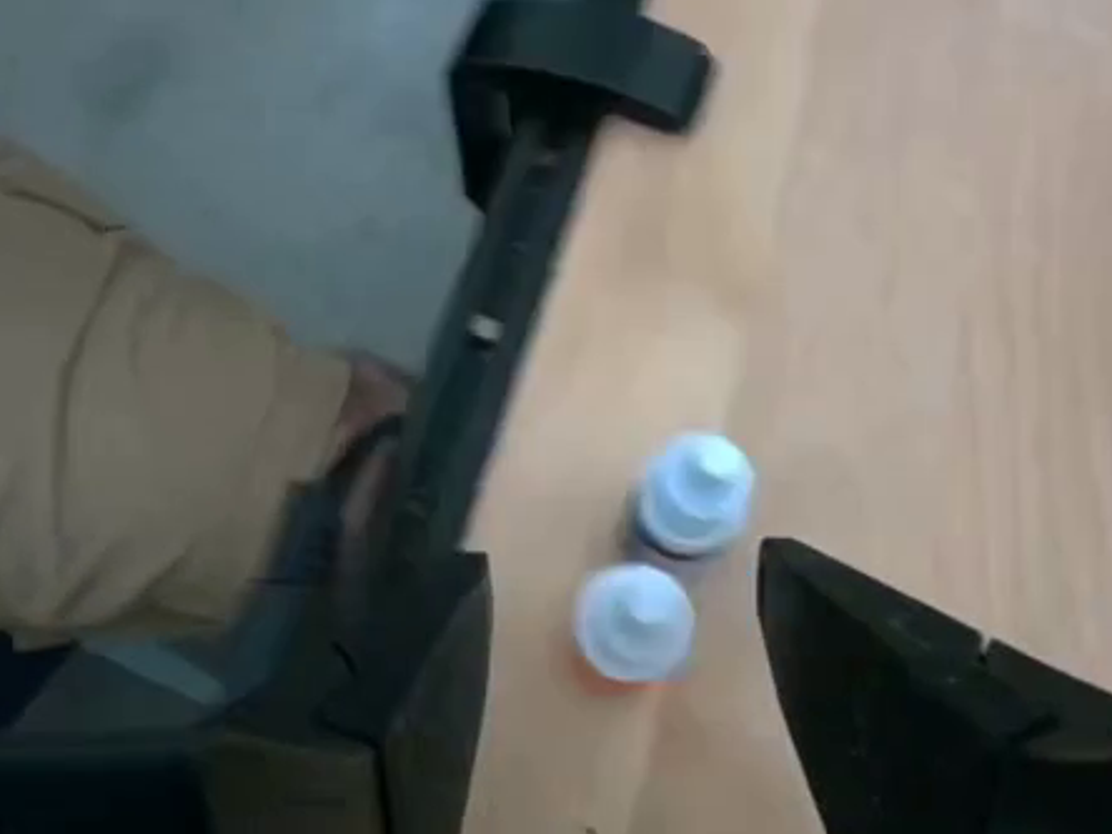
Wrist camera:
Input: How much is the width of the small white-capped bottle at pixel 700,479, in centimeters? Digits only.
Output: 1.7
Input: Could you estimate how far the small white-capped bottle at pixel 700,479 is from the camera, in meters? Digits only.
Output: 0.119
